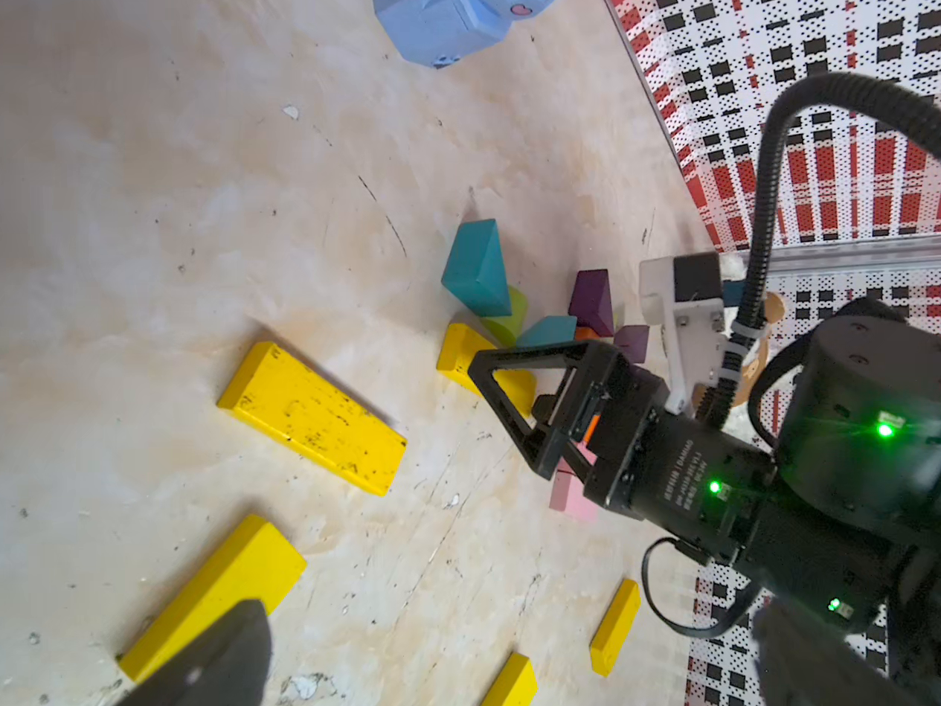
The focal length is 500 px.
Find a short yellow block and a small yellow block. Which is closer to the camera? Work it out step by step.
Short yellow block: at (467, 342), depth ≈ 30.8 cm
Small yellow block: at (605, 646), depth ≈ 47.9 cm
Compare the depths: 30.8 < 47.9
Closer: short yellow block
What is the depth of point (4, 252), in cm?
15.2
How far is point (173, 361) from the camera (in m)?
0.189
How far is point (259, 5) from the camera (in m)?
0.215
